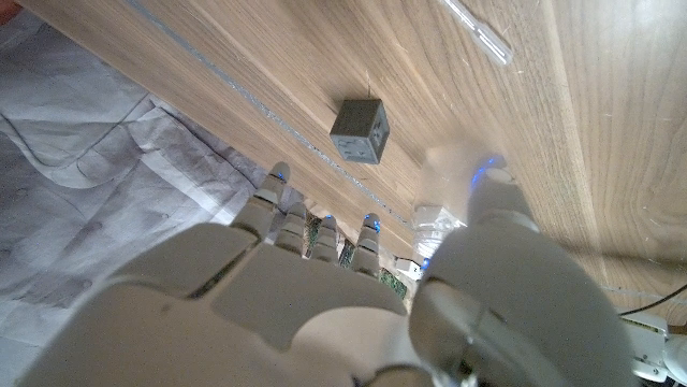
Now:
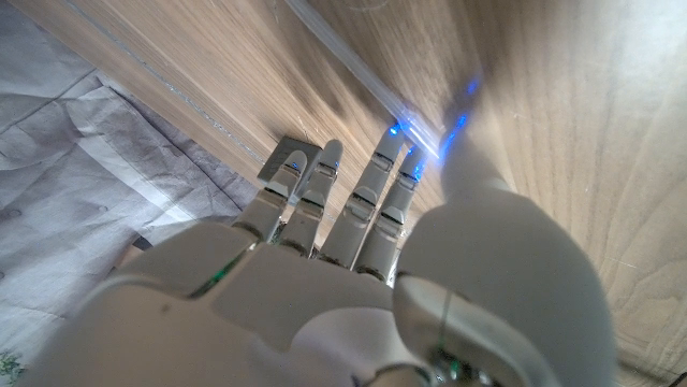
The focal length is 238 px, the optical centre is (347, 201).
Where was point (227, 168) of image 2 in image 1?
[262, 170]
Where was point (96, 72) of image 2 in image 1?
[149, 95]
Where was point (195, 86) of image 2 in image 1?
[262, 74]
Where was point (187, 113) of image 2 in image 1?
[239, 112]
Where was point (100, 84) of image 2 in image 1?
[153, 105]
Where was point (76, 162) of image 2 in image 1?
[140, 176]
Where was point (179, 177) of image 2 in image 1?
[224, 182]
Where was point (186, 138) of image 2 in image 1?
[226, 145]
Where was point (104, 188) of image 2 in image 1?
[164, 197]
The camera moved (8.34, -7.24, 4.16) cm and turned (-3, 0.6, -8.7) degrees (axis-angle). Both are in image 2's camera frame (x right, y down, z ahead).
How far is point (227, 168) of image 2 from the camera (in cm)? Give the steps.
Match in image 1: (262, 170)
Lens distortion: small
With the camera's turn undone = (262, 170) rotated by (3, -0.6, 8.7) degrees = (265, 144)
Disparity in x = 265 − 227 = 38 px
Pixels from centre = 265 − 347 = -82 px
Depth = (focal length × move right − pixels from centre × move ahead) ÷ disparity = (238 × 8.34 − (-82) × 4.16) ÷ 38 = (1984.92 − (-341.12)) ÷ 38 = 2326.04 ÷ 38 = 61.2 cm
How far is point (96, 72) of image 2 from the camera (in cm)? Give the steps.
Match in image 1: (149, 95)
Lens distortion: small, but non-square pixels can throw off triangulation
Depth by eye ≈ 45.1 cm
